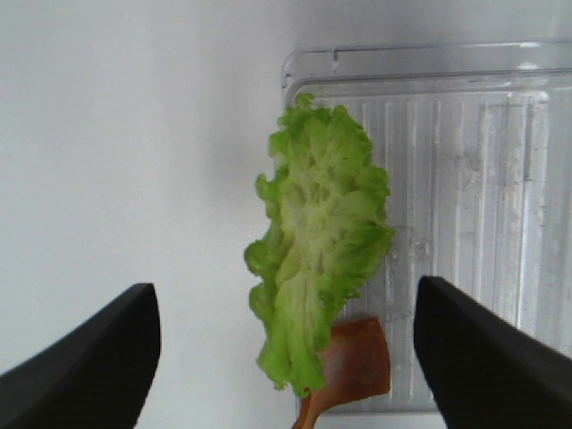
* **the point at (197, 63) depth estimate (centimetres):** 21
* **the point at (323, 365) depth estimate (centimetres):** 23
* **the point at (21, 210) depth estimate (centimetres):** 23
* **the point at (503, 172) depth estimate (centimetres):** 22
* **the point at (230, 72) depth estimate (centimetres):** 21
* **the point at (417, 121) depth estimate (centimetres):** 22
